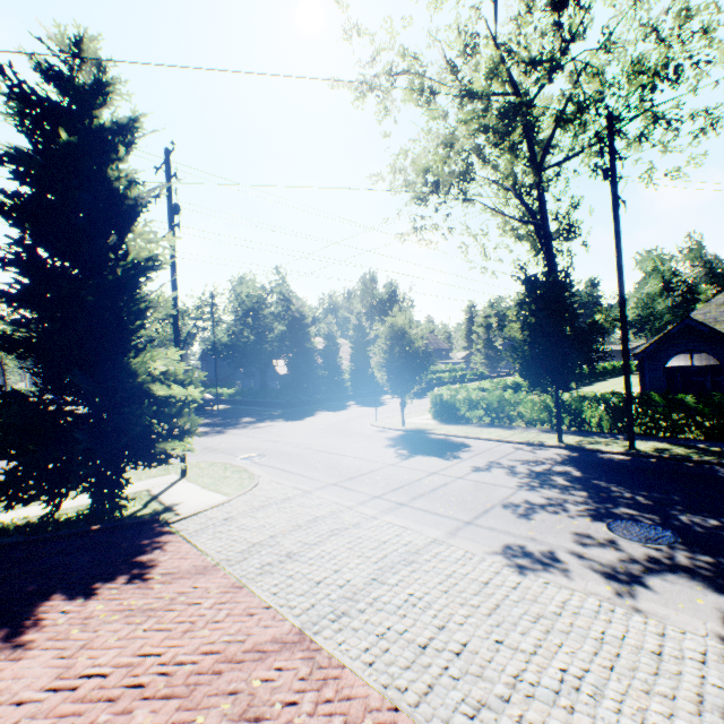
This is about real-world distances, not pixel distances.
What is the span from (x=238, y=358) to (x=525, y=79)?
3344 centimetres

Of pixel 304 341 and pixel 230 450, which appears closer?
pixel 230 450

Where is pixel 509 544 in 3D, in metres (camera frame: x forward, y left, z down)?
(6.91, -2.82, 3.49)

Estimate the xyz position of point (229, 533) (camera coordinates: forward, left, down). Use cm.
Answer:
(812, 298, 384)

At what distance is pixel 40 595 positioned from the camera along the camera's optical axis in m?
5.52

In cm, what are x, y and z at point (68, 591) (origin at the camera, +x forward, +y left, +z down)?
(568, 461, 359)

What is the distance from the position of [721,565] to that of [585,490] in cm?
359

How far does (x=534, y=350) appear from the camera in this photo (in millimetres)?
14695

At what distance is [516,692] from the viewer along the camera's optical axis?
12.6 feet

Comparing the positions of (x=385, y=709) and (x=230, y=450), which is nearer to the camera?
(x=385, y=709)

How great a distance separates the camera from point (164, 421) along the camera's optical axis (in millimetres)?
8586

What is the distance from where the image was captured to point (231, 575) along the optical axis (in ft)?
21.2

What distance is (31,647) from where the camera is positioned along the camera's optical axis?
4.39m

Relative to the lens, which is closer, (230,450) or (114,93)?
(114,93)

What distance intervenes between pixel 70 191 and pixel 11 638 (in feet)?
28.4

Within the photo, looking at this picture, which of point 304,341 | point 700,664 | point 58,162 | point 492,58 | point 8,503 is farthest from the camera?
point 304,341

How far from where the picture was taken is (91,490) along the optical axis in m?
8.25

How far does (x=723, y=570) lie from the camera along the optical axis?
5.74 metres

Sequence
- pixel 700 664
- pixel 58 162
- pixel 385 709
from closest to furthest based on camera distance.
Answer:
pixel 385 709
pixel 700 664
pixel 58 162

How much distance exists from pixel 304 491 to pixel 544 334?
10779 millimetres

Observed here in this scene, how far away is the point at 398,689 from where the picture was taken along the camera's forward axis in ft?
13.1

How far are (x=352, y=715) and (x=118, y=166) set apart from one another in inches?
421

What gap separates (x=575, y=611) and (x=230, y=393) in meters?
42.3
